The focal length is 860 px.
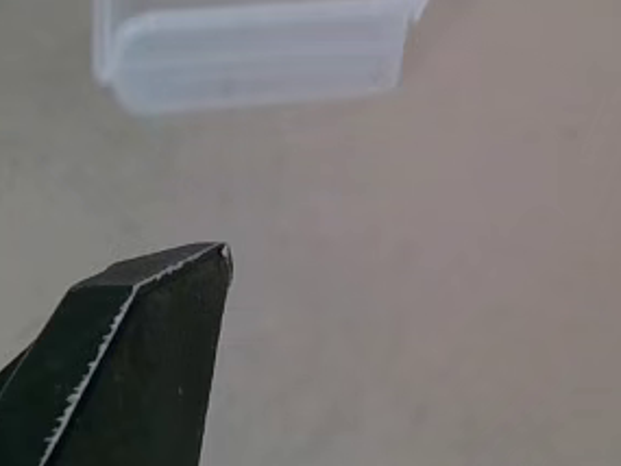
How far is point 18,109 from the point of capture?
0.305 metres

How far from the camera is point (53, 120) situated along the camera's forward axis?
0.991 ft

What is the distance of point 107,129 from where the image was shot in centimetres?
30.1

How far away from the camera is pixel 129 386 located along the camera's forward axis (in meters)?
0.075

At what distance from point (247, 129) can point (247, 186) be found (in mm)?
25

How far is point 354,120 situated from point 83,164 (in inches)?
3.58

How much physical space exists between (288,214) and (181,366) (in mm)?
192

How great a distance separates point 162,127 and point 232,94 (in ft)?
0.086

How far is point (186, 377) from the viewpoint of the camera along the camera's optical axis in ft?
0.300

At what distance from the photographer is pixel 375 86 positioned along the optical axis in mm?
311

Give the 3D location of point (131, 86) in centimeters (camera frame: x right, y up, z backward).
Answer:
(-5.9, 5.0, -29.8)

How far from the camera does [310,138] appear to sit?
0.299 metres

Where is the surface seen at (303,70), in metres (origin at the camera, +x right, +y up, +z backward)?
(-0.002, 0.057, -0.303)

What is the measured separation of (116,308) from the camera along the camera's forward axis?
0.252ft

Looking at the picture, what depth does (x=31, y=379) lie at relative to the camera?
7.0 cm

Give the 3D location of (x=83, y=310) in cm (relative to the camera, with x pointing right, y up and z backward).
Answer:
(-1.9, -0.7, -7.7)

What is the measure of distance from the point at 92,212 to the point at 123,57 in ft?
0.169
